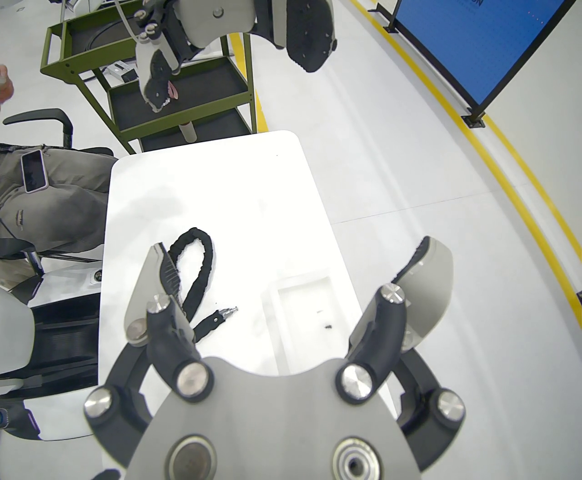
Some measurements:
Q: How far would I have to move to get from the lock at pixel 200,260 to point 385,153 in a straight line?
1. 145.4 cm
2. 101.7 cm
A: 1
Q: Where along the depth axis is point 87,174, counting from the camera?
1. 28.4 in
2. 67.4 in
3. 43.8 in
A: 1
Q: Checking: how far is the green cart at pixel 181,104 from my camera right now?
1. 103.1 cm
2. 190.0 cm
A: 1
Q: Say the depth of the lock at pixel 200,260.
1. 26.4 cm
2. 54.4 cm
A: 2
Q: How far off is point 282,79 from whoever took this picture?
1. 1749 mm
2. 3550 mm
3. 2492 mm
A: 1
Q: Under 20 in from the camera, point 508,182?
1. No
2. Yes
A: 1
